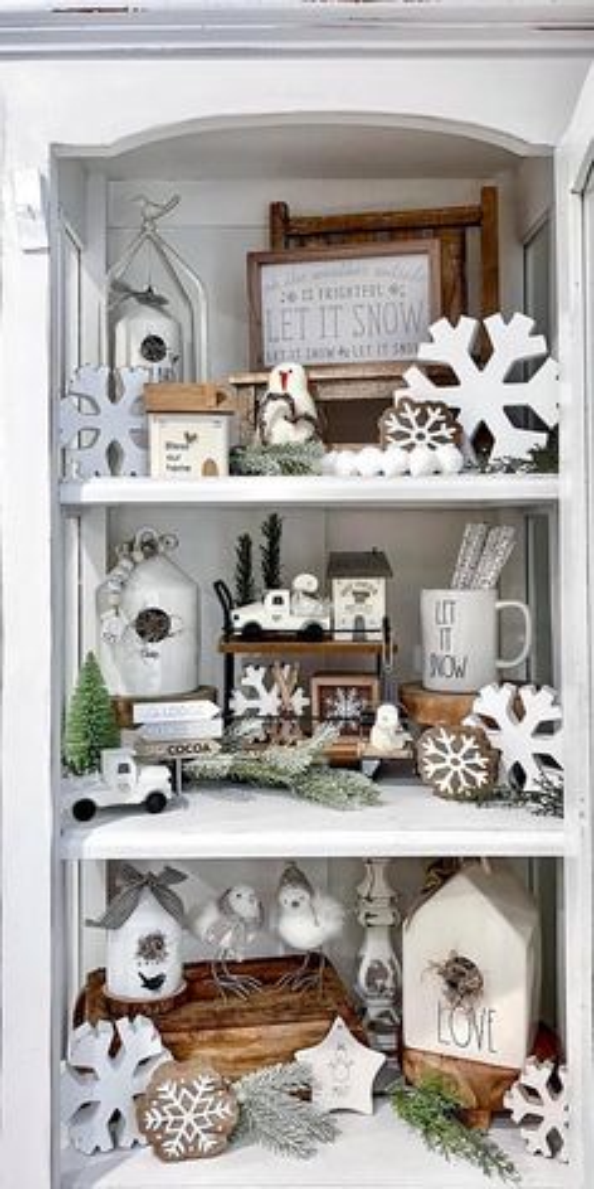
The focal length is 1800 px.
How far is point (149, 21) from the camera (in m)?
1.850
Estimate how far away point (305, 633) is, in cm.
208.1
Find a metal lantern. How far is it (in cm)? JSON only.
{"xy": [157, 306], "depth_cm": 216.1}
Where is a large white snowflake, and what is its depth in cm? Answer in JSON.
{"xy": [492, 381], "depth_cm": 200.9}
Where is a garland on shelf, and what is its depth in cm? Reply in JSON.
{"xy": [285, 767], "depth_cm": 201.0}
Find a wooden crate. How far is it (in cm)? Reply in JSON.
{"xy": [237, 1018], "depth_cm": 203.8}
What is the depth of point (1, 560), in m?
1.864
